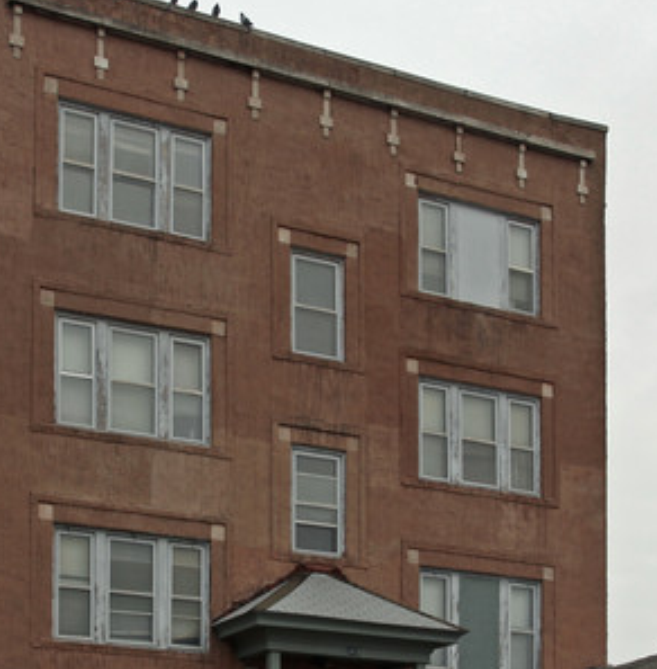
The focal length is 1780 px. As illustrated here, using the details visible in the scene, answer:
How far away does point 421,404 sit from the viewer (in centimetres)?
2791

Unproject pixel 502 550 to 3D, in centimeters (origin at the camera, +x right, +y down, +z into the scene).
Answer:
(273, 339, 2801)

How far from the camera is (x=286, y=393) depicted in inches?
1040

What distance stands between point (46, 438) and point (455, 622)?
7.26 meters

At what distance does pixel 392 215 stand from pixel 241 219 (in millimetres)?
2726

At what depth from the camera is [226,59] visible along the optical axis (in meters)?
26.9

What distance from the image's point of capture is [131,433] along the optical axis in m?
25.0

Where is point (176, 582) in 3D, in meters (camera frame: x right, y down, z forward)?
(-2.14, 3.49, 24.93)

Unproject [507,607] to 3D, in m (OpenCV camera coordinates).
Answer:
(2.80, 4.27, 27.97)

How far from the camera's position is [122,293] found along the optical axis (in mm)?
25322

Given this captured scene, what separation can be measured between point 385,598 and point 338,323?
4267 millimetres

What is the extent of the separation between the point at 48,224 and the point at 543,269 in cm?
888

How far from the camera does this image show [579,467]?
95.7ft

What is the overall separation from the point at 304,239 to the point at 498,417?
172 inches

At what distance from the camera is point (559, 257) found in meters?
29.9

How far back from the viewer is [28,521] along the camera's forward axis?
2382 cm

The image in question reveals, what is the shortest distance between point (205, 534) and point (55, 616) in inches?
101

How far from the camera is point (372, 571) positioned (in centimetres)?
2660
